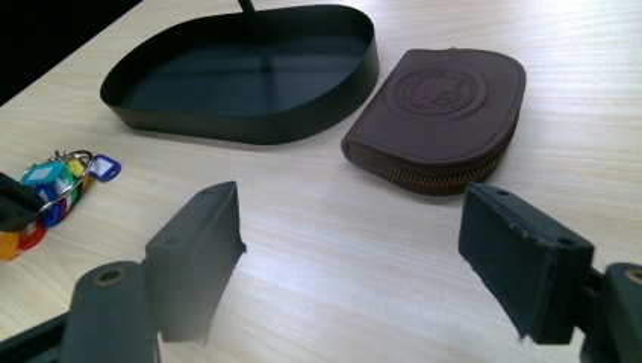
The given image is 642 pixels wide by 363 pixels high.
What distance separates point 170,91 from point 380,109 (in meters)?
0.253

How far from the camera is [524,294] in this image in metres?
0.072

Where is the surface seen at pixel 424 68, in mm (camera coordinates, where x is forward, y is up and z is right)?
(217, 74, 69)

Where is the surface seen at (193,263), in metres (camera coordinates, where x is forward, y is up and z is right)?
(0.067, -0.017, -0.026)

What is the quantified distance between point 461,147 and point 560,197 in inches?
2.20

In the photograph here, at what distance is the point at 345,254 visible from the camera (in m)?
0.178

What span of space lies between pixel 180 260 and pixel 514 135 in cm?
20.0

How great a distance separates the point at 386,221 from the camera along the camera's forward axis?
0.184 metres

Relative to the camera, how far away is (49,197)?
26.6 cm

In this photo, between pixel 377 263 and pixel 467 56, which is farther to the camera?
pixel 467 56

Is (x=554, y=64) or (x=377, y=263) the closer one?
(x=377, y=263)

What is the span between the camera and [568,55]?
0.739 feet

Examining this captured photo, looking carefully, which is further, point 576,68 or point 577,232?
point 576,68

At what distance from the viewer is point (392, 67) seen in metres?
0.272

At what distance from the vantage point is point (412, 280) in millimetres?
160

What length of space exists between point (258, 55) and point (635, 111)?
11.99 inches

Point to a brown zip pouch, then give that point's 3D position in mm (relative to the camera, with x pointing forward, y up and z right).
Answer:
(442, 114), at (186, 38, 69)

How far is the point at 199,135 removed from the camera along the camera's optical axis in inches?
11.06

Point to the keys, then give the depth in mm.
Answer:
(58, 185), 270 mm

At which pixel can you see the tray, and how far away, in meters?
(250, 120), 0.236 meters
